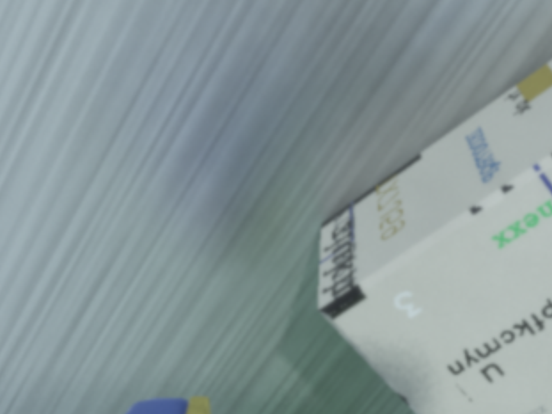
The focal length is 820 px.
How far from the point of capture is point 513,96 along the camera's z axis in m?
0.095

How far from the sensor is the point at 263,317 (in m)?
0.115

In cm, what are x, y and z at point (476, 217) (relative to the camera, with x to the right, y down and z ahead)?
(2.0, 0.1, 8.1)

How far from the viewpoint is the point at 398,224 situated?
0.297ft

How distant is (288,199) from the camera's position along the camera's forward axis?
107 millimetres

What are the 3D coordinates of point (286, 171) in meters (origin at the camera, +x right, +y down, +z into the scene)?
(0.001, -0.005, 0.105)

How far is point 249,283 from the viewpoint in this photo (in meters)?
0.113

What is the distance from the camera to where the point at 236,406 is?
0.122 meters

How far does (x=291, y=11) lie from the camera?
96mm

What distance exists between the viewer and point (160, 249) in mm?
111

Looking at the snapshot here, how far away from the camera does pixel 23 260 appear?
11.3 cm

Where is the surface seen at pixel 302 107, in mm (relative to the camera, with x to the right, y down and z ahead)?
(3, -12, 101)
